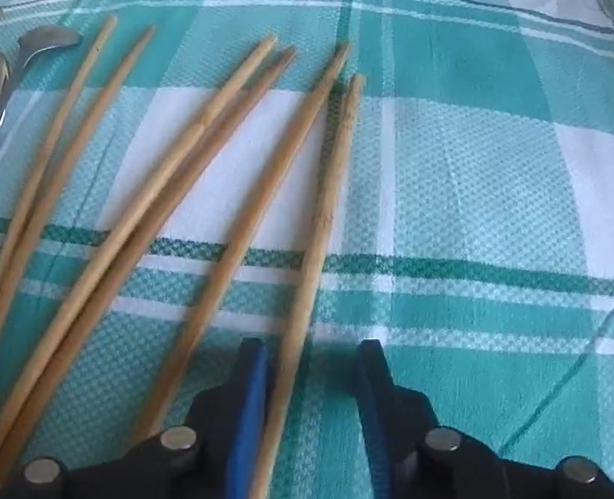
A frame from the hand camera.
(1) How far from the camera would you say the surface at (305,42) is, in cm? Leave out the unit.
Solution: 19.9
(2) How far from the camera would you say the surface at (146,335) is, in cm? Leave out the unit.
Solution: 13.2
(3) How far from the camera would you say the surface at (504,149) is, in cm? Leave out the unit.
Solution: 16.5
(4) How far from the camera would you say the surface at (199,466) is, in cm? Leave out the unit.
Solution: 7.2
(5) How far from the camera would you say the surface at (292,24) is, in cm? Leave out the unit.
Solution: 20.7
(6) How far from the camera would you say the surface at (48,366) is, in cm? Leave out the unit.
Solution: 12.2
